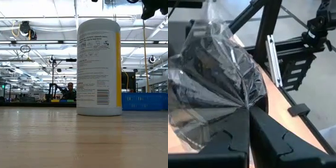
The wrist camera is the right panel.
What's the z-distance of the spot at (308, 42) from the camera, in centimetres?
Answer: 73.6 centimetres
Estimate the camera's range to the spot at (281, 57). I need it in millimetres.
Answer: 680 millimetres
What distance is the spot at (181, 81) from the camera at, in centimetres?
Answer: 11.5 centimetres
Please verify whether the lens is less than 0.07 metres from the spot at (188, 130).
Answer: no
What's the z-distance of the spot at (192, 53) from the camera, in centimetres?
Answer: 11.4 centimetres
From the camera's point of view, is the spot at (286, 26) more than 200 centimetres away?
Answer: yes
